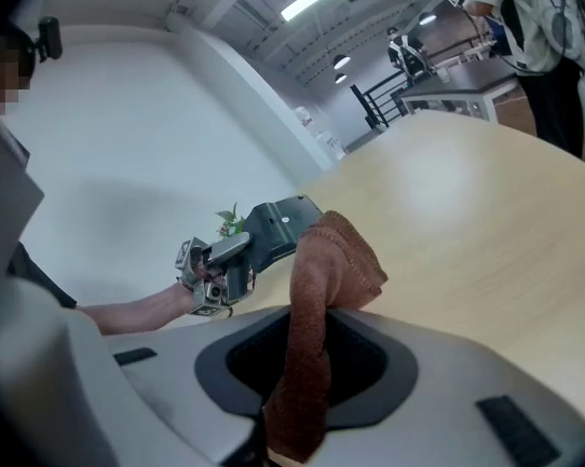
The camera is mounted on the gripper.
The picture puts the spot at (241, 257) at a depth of 0.28 meters.
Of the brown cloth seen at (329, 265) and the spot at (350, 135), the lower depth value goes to the brown cloth seen at (329, 265).
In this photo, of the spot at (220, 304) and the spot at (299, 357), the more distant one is the spot at (220, 304).
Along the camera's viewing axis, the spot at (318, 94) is 3.79 meters out.
